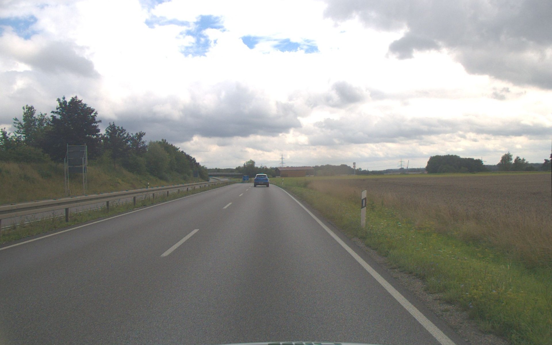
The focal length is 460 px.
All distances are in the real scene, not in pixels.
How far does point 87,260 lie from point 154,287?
2.69 m

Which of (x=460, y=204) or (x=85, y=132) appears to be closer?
(x=460, y=204)

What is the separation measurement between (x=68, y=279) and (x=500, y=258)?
312 inches

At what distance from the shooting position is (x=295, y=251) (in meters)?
9.06

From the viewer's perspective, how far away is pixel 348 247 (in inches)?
377

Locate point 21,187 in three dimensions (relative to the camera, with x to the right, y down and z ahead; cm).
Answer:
(-2406, 158, 4310)

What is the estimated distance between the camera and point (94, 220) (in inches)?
606

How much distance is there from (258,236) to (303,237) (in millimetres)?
1082

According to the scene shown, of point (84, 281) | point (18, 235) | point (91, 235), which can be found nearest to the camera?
point (84, 281)

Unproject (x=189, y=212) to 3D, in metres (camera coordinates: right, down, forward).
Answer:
(-3.63, 1.62, 18.44)

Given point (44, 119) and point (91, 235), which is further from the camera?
point (44, 119)

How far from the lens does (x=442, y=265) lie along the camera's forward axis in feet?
23.6

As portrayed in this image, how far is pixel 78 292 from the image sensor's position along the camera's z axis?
6004 mm

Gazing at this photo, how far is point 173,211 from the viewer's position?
1934cm

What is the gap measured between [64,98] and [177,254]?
52984mm

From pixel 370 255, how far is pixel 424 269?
1.72m

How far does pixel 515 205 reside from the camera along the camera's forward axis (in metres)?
15.5

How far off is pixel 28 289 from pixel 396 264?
219 inches

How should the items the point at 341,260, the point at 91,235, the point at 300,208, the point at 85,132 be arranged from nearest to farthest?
1. the point at 341,260
2. the point at 91,235
3. the point at 300,208
4. the point at 85,132

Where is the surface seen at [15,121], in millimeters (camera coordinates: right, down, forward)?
(-36028, -6259, 63034)

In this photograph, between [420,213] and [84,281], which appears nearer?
[84,281]

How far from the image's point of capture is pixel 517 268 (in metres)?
8.13

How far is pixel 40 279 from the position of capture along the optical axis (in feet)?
22.4
